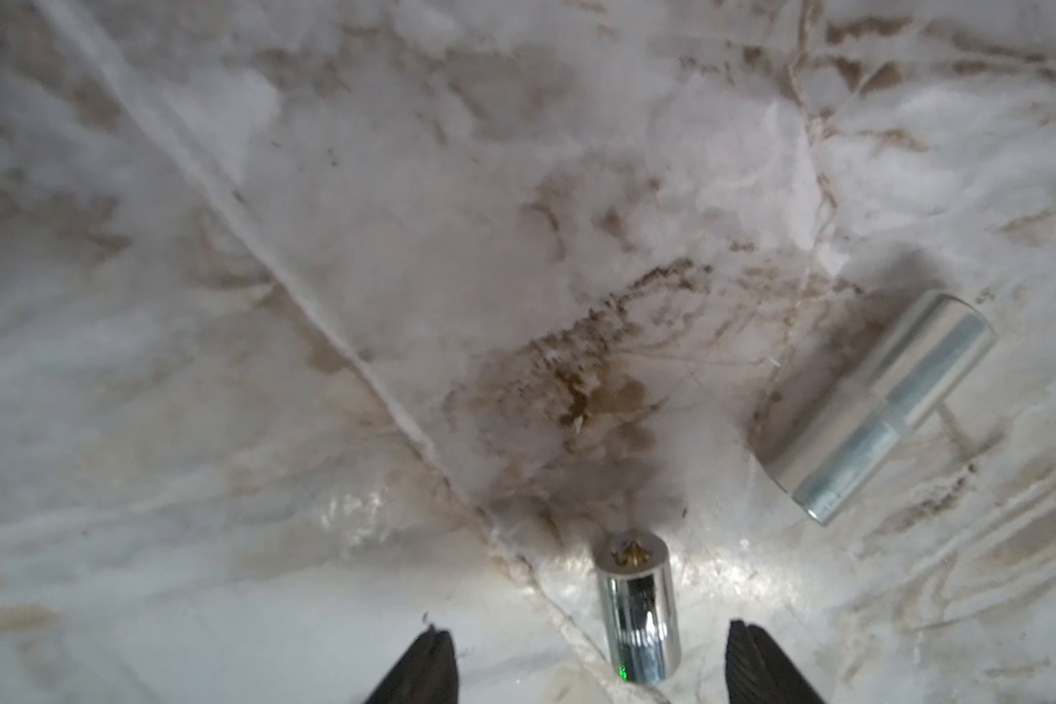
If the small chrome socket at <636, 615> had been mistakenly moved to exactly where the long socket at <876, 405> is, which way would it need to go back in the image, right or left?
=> left
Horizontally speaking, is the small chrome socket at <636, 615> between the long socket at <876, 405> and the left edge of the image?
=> yes
